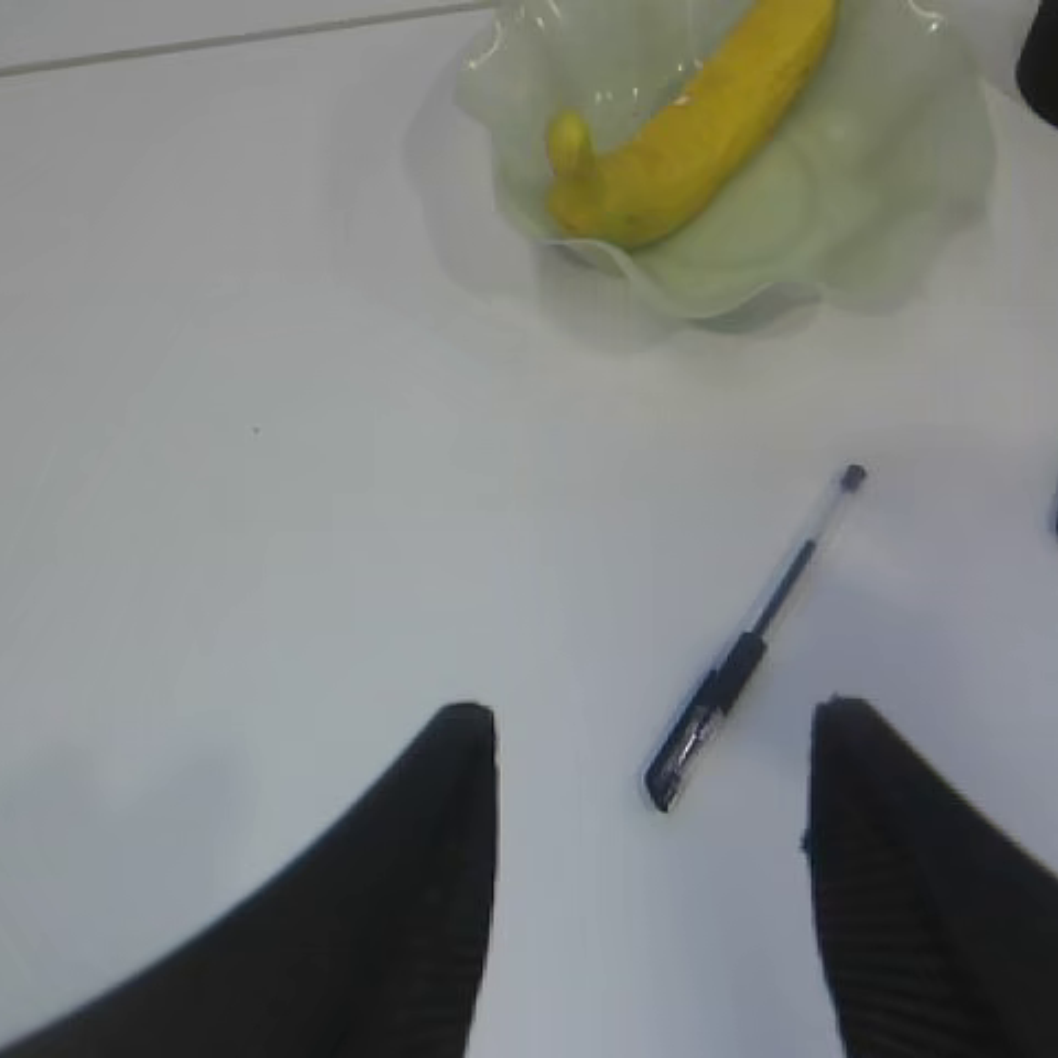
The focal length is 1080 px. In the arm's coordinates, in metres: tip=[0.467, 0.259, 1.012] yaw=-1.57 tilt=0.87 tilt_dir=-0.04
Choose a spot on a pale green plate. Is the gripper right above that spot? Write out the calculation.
Pale green plate: pixel (880, 164)
Going straight down, the gripper lands at: (602, 974)
Offset right in the picture ≈ 0.113 m
Offset up in the picture ≈ 0.329 m
Picture right, in the arm's axes = (cos(yaw), sin(yaw)) = (cos(-1.57), sin(-1.57)) = (0.001, -1.000)
Picture up, in the arm's axes = (-sin(yaw), cos(yaw)) = (1.000, 0.001)
Move = offset right * picture right + offset up * picture up = 0.113 * (0.001, -1.000) + 0.329 * (1.000, 0.001) = (0.329, -0.113) m
New position = tip + move = (0.467, 0.259) + (0.329, -0.113) = (0.796, 0.146) m
Distance to move = sqrt(0.329^2 + (-0.113)^2) = 0.348 m
Lined up (within 0.02 m)? 0.348 >= 0.02, so no
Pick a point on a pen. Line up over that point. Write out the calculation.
Pen: pixel (728, 677)
Going straight down, the gripper lands at: (602, 974)
Offset right in the picture ≈ 0.040 m
Offset up in the picture ≈ 0.093 m
Picture right, in the arm's axes = (cos(yaw), sin(yaw)) = (cos(-1.57), sin(-1.57)) = (0.001, -1.000)
Picture up, in the arm's axes = (-sin(yaw), cos(yaw)) = (1.000, 0.001)
Move = offset right * picture right + offset up * picture up = 0.040 * (0.001, -1.000) + 0.093 * (1.000, 0.001) = (0.093, -0.040) m
New position = tip + move = (0.467, 0.259) + (0.093, -0.040) = (0.560, 0.219) m
Distance to move = sqrt(0.093^2 + (-0.040)^2) = 0.101 m
Lined up before moving (within 0.02 m)? 0.101 >= 0.02, so no
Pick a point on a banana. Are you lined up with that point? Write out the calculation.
Banana: pixel (629, 197)
Going straight down, the gripper lands at: (602, 974)
Offset right in the picture ≈ 0.002 m
Offset up in the picture ≈ 0.274 m
Picture right, in the arm's axes = (cos(yaw), sin(yaw)) = (cos(-1.57), sin(-1.57)) = (0.001, -1.000)
Picture up, in the arm's axes = (-sin(yaw), cos(yaw)) = (1.000, 0.001)
Move = offset right * picture right + offset up * picture up = 0.002 * (0.001, -1.000) + 0.274 * (1.000, 0.001) = (0.274, -0.002) m
New position = tip + move = (0.467, 0.259) + (0.274, -0.002) = (0.741, 0.257) m
Distance to move = sqrt(0.274^2 + (-0.002)^2) = 0.274 m
Lined up (within 0.02 m)? 0.274 >= 0.02, so no
